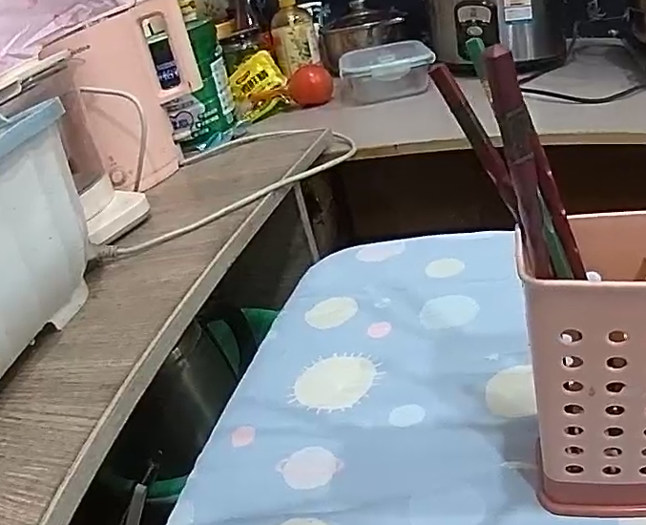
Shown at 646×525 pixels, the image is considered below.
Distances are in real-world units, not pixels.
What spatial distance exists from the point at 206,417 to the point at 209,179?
0.926 feet

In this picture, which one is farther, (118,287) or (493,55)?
(118,287)

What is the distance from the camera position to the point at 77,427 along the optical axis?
359 mm

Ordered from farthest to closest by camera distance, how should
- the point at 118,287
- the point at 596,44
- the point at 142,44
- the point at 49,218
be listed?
1. the point at 596,44
2. the point at 142,44
3. the point at 118,287
4. the point at 49,218

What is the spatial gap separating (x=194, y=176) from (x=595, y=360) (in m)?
0.61

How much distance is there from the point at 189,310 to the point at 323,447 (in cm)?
16.3

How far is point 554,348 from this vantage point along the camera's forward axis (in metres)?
0.23

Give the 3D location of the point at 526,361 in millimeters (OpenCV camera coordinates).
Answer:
(140, 67, 385)

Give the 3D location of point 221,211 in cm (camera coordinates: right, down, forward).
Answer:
(-10.3, -5.3, 58.8)

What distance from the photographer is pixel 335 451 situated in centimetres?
36.2

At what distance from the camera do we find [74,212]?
48.1cm

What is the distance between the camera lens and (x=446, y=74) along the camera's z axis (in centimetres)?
23.6

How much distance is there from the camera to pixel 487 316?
1.448ft

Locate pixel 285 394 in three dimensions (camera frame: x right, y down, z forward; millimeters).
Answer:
(-29, 96, 427)

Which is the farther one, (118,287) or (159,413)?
(159,413)

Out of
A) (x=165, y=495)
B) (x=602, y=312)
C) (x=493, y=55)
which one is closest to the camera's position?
(x=493, y=55)

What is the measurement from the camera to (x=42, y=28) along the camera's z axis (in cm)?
77.9

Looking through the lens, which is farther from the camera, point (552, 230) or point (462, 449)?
point (462, 449)

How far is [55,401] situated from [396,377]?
253mm

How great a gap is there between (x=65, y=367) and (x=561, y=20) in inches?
36.64

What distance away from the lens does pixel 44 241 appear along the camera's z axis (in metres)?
0.44

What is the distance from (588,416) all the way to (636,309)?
64mm

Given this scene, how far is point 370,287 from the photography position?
1.722 feet
